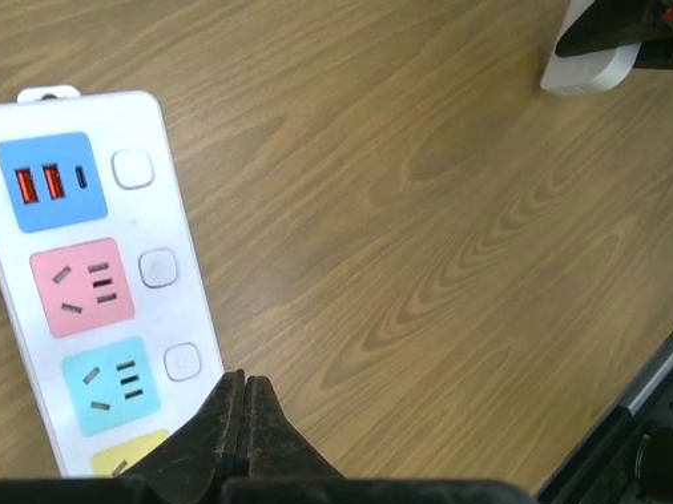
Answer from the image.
<question>Image-space vertical direction needed to move the socket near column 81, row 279 onto the long white power strip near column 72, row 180: up or down?</question>
<answer>up</answer>
<question>Which direction must the socket be moved, horizontally, to be centred in the photograph?</question>
<answer>right</answer>
<question>Based on the photo, is the socket narrow enough to grip with fingers that open to 0.02m? Yes or no?</question>
<answer>no</answer>
